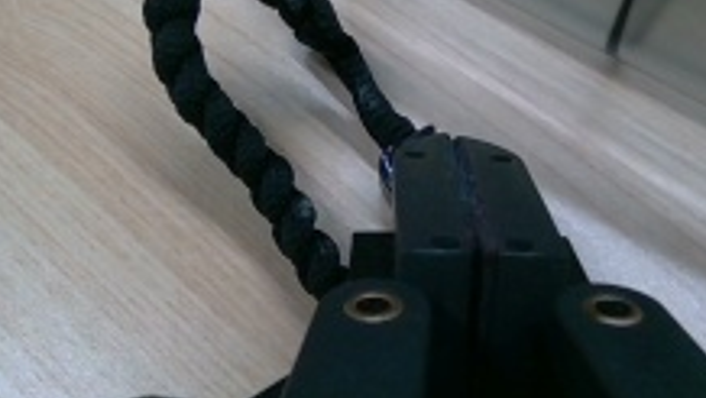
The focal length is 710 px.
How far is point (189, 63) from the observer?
94 millimetres

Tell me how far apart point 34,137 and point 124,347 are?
4.6cm

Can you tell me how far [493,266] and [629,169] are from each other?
5.5cm

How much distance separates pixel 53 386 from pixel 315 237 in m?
0.05

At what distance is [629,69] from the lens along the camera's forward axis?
0.13 metres

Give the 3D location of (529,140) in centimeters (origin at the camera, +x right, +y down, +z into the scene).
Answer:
(3.1, -1.0, 12.2)

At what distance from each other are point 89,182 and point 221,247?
2.8cm

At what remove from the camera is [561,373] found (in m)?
0.07

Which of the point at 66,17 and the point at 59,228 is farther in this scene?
the point at 66,17

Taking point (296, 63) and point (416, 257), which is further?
point (296, 63)

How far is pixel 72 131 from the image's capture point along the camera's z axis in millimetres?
132

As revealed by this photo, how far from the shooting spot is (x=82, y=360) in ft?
0.37

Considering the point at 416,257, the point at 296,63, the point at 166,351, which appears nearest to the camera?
the point at 416,257

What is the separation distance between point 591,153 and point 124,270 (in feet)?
0.27

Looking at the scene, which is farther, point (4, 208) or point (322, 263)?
point (4, 208)

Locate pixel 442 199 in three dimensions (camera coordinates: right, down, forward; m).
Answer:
(0.011, 0.000, 0.084)

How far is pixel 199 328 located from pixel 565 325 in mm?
64

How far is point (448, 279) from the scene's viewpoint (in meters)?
0.08

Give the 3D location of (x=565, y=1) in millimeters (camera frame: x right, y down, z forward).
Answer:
(42, -39, 135)

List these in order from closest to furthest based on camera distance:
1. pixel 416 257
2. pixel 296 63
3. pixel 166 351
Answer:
pixel 416 257 < pixel 166 351 < pixel 296 63

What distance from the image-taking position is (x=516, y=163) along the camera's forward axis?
9.2 centimetres

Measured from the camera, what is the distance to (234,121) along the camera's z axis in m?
0.10

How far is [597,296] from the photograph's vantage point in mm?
72
